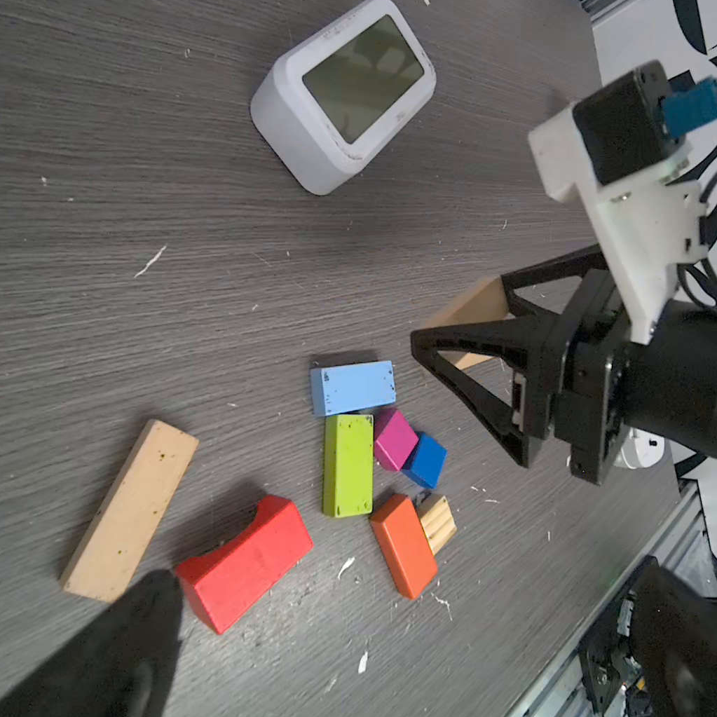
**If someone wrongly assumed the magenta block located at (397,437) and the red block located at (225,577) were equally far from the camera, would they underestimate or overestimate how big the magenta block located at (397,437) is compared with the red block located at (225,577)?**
Underestimate.

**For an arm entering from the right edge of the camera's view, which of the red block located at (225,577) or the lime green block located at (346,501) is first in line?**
The lime green block.

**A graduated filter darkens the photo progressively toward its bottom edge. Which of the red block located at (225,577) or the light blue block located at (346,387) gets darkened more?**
The red block.

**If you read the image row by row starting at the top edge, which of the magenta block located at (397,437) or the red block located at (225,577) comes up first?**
The magenta block.

